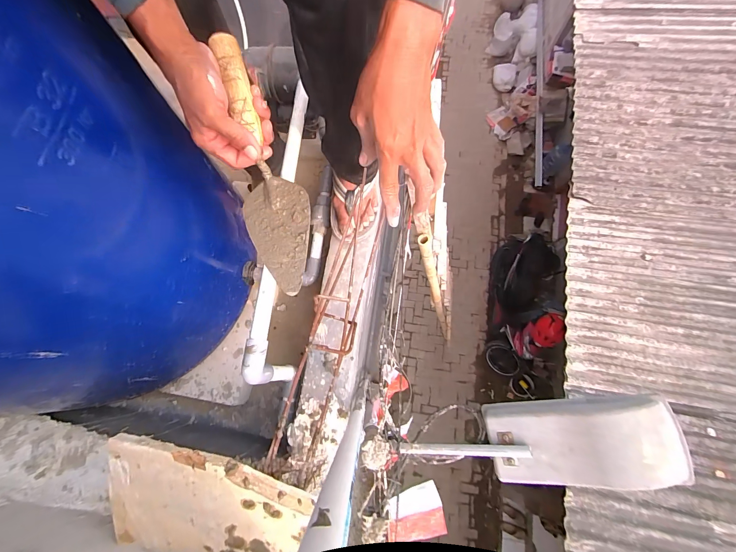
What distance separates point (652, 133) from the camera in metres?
1.634

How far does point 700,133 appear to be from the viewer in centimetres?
168.3

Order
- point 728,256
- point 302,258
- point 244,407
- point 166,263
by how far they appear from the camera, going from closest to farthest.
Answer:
1. point 302,258
2. point 166,263
3. point 244,407
4. point 728,256

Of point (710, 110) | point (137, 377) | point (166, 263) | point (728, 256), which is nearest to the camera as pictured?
point (166, 263)

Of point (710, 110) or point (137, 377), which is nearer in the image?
point (137, 377)

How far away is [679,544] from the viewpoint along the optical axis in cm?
113.4

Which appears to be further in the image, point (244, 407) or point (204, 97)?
point (244, 407)

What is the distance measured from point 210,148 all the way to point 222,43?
4.60 inches

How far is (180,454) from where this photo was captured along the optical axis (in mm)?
420

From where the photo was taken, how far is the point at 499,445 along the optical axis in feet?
1.992

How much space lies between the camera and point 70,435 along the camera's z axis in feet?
1.995

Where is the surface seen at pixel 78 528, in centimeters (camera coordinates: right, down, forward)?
(-44.7, 39.0, 48.8)

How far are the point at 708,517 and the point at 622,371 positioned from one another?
0.532 meters

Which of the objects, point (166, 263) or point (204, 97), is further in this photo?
point (166, 263)

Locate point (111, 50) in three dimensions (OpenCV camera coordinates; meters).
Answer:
(-0.340, -0.298, 0.418)

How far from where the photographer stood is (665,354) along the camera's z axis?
134.4 centimetres

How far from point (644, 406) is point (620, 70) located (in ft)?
6.759

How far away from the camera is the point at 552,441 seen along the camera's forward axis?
22.64 inches

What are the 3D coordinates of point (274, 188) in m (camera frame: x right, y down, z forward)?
(-0.126, -0.119, 0.427)

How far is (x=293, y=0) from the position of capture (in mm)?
356

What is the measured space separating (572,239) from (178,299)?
169.8cm

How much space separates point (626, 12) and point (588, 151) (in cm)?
103.0

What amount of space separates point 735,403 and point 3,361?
2091 millimetres
